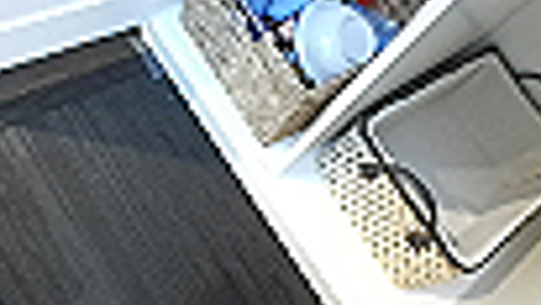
lined basket position in the image: column 454, row 170
point column 275, row 281 depth from viewpoint: 0.857m
d(point column 123, row 18, point column 139, row 34): 0.100m
